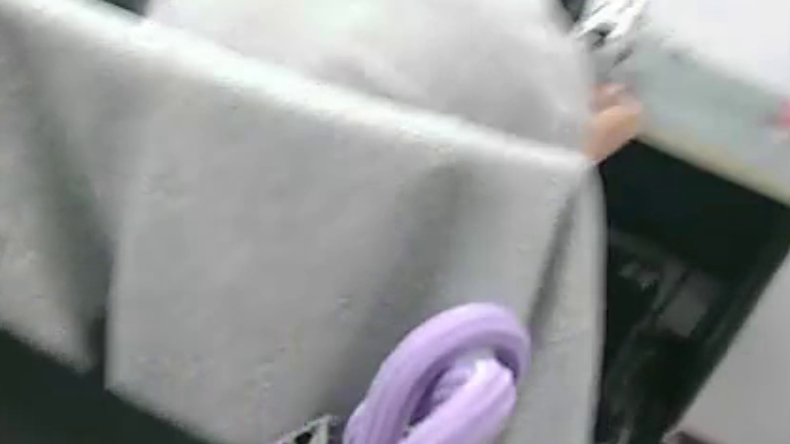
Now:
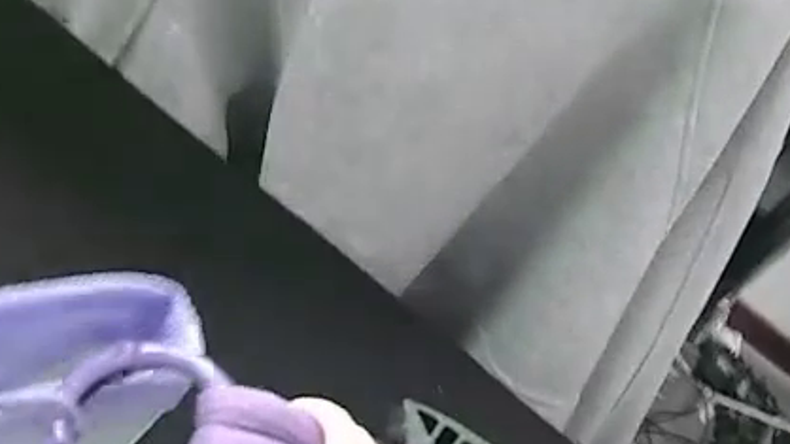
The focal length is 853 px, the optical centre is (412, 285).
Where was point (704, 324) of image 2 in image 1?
out of view
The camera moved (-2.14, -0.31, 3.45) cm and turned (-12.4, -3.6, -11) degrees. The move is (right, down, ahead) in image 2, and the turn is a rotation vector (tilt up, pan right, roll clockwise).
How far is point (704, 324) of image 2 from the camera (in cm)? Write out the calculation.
Match in image 1: out of view, so can't triangulate
Depth by eye ≈ 175.5 cm
